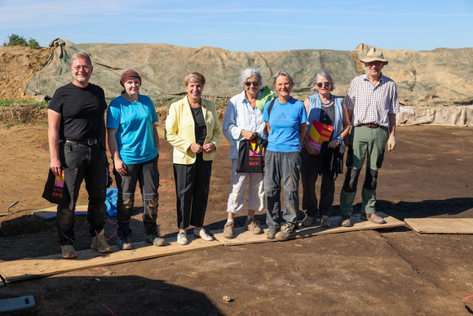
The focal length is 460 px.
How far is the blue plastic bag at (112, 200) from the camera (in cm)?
616.0
